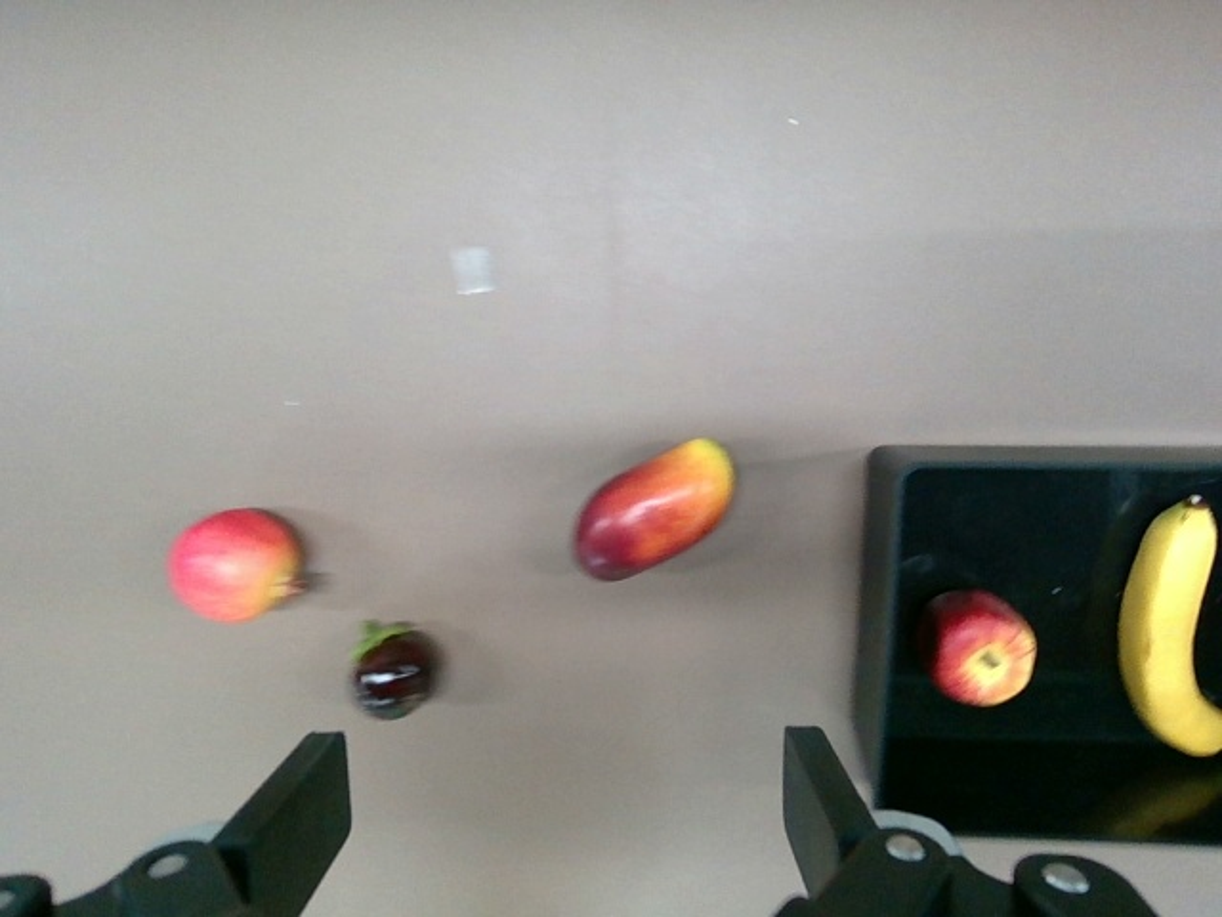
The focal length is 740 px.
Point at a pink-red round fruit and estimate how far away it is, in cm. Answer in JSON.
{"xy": [235, 562], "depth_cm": 49.0}
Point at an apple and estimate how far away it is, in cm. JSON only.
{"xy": [984, 648], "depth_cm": 47.0}
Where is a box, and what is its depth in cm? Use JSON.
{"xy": [883, 633], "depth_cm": 44.5}
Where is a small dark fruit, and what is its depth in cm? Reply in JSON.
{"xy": [396, 669], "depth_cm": 51.8}
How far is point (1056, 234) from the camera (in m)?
0.47
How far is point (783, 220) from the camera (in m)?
0.48
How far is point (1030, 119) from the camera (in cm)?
45.7
